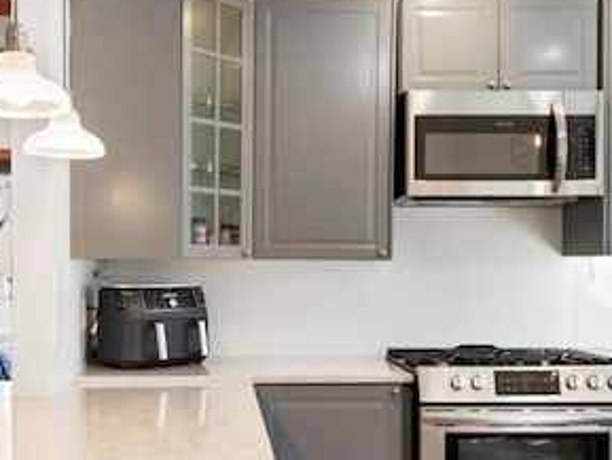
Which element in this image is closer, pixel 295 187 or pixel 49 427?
pixel 49 427

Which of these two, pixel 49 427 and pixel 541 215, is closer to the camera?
pixel 49 427

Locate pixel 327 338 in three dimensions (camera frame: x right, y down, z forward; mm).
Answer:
(86, 466, 3395)

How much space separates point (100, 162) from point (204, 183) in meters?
0.39

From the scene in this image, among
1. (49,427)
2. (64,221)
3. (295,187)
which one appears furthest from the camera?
(295,187)

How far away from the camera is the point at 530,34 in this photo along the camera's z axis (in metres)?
3.17

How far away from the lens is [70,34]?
278cm

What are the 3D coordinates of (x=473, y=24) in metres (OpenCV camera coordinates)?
(0.62, -0.77, 3.15)

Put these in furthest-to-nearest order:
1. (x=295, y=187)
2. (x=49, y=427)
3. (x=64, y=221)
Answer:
(x=295, y=187), (x=64, y=221), (x=49, y=427)

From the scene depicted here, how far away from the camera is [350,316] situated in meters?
3.41

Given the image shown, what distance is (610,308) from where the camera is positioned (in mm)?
3508

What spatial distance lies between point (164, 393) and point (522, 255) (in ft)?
5.96

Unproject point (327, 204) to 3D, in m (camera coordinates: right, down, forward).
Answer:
(0.08, -0.09, 3.08)

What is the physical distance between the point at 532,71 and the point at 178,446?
7.21 feet

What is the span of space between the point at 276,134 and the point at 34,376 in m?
1.33

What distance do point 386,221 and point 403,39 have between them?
0.69 m

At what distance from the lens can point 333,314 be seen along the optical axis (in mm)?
3405

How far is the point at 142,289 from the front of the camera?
286 cm

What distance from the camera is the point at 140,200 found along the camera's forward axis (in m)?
2.79

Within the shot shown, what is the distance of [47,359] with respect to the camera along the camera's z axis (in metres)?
2.27

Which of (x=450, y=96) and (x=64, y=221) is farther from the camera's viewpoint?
(x=450, y=96)

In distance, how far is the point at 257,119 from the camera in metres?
3.06

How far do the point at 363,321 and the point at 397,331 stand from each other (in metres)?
0.15
